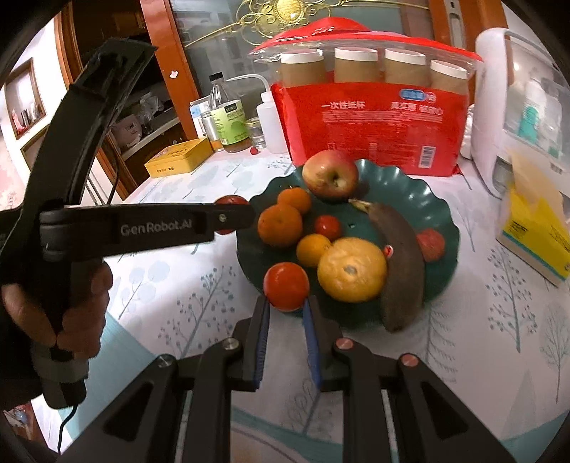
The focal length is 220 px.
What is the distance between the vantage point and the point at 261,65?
0.390 metres

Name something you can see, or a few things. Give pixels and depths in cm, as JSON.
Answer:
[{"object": "red lychee", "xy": [431, 244], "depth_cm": 16.8}, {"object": "brown banana", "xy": [402, 259], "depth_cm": 15.4}, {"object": "apple", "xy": [330, 173], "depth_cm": 23.3}, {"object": "small tomato", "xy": [328, 227], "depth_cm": 21.0}, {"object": "big yellow citrus", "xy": [351, 269], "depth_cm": 15.1}, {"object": "smaller red tomato", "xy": [285, 286], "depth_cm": 11.4}]

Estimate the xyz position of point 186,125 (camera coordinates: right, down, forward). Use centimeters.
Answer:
(-32.8, -39.2, 58.6)

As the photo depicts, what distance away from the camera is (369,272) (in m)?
0.146

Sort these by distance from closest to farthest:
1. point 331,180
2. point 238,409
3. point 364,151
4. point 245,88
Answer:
point 238,409, point 331,180, point 364,151, point 245,88

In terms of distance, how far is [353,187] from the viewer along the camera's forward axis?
0.794 ft

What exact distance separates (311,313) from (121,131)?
1.516 m

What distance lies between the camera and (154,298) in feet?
0.749

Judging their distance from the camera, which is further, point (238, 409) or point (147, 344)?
point (147, 344)

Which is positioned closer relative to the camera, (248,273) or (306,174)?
(248,273)

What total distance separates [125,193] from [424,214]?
54.11 inches

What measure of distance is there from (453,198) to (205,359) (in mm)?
340

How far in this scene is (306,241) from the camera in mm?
195

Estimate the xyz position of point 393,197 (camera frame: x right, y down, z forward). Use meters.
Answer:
(0.139, -0.062, 0.254)

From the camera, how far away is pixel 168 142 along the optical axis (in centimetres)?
125.3

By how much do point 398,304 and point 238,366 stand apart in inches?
4.26

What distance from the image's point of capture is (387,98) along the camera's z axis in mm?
203

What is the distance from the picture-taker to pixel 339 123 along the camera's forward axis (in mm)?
249
